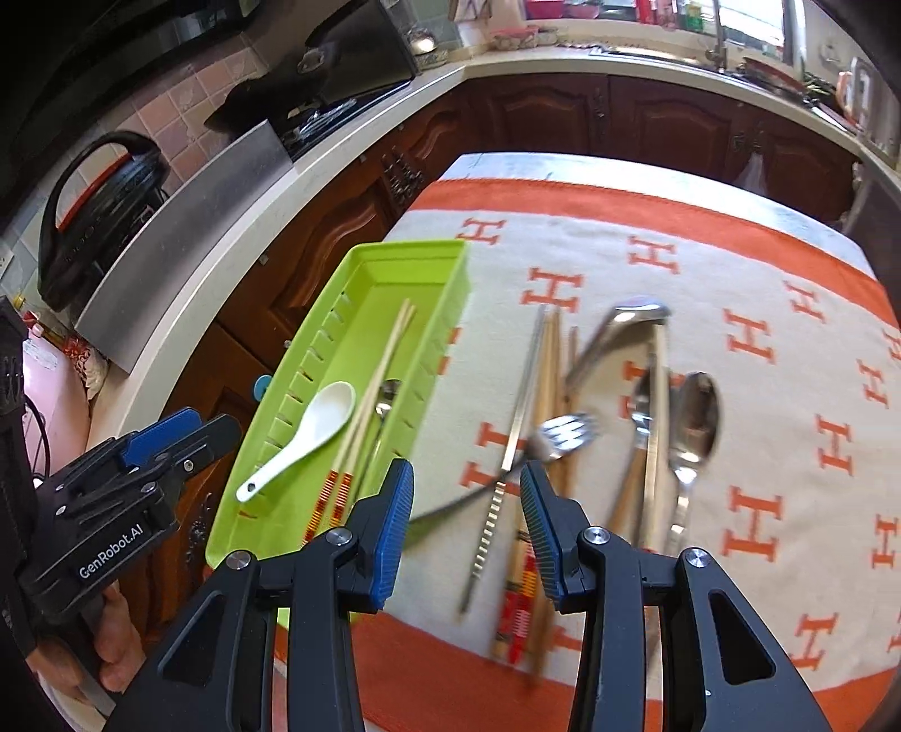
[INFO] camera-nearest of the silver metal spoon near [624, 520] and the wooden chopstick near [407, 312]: The silver metal spoon
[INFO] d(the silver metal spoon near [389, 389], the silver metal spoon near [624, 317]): 0.18 meters
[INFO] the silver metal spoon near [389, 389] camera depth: 0.25 meters
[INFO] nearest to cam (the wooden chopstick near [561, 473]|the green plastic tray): The wooden chopstick
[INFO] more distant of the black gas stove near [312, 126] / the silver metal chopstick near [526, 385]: The black gas stove
